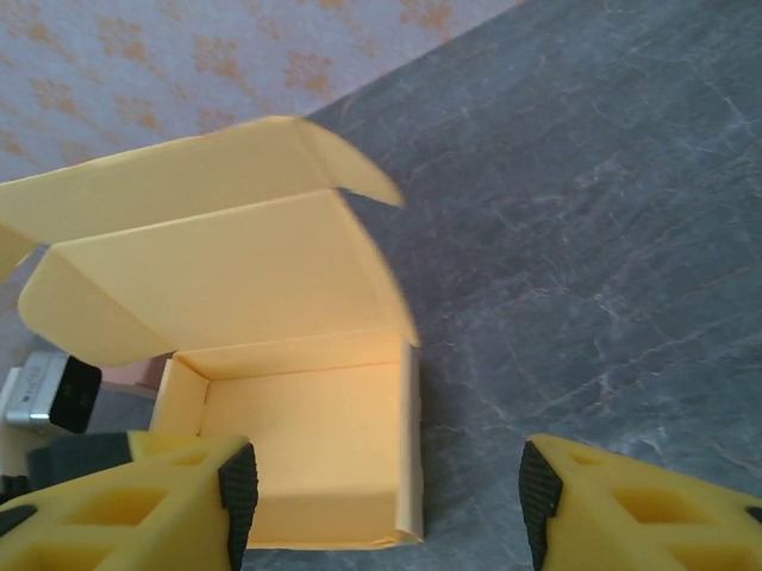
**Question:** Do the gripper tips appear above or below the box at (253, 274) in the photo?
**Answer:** Below

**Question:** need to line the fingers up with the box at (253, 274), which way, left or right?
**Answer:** Left

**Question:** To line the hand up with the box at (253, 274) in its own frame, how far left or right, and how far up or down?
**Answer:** 0.063 m to the left; 0.021 m down

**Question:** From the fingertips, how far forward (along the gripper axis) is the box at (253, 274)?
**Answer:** 0.131 m

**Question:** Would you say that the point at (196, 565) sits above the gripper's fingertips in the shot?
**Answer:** No

